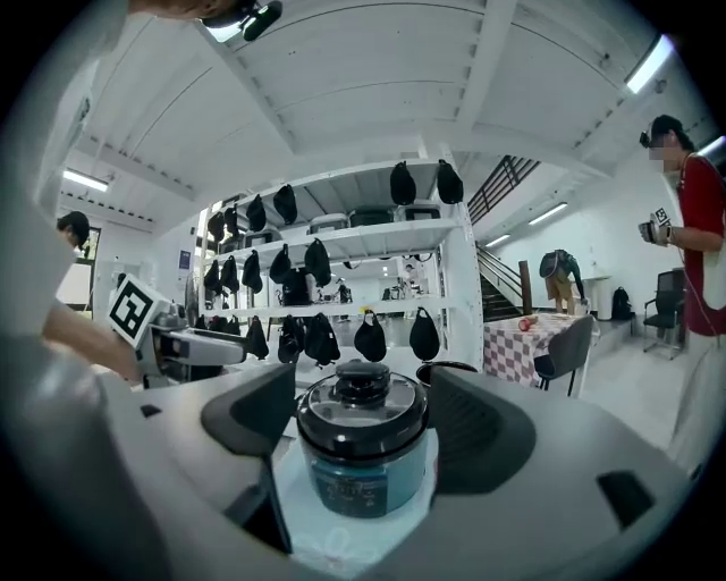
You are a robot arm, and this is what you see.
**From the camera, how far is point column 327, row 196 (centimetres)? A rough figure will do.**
124 centimetres.

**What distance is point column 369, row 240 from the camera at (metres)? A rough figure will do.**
1.03 metres.

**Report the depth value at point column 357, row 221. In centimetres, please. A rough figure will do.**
109 centimetres.

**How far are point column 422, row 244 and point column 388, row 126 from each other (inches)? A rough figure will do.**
58 inches.

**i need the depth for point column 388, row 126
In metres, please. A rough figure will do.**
1.49 metres.

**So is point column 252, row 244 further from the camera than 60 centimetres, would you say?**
Yes.

